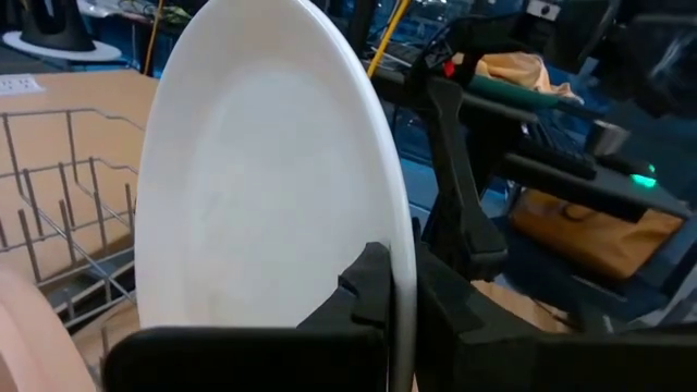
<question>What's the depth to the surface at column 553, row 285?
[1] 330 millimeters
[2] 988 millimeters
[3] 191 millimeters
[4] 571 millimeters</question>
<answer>2</answer>
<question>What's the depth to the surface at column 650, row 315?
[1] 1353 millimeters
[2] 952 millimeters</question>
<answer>2</answer>
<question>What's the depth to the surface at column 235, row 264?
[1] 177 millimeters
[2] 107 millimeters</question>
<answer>1</answer>
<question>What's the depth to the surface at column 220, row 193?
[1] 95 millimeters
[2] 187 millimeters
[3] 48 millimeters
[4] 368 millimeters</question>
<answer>2</answer>
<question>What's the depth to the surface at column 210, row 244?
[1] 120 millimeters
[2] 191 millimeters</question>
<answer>2</answer>
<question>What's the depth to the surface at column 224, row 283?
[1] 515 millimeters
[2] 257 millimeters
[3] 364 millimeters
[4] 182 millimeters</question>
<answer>4</answer>
